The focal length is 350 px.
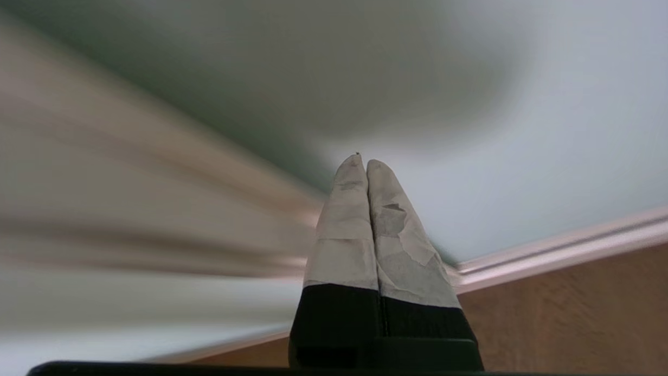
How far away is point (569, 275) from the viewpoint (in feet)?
2.336

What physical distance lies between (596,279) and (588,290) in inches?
1.10

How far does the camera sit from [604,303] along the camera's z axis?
2.231 feet

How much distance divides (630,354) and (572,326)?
95 millimetres

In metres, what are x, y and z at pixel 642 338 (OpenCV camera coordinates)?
(0.572, 0.280, 0.644)

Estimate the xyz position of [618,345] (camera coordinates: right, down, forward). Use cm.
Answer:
(53.5, 29.6, 65.2)

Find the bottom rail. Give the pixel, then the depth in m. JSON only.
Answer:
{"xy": [568, 242], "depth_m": 0.647}

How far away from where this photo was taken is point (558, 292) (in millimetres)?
710

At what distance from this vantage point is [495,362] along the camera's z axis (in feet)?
2.306

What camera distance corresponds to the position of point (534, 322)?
0.708 m

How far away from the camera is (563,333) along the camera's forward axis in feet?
2.253

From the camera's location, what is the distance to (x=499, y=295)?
2.429 feet

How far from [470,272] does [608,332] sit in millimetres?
271

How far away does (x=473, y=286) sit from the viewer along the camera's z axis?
0.740 m

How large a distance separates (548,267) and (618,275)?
13.7cm
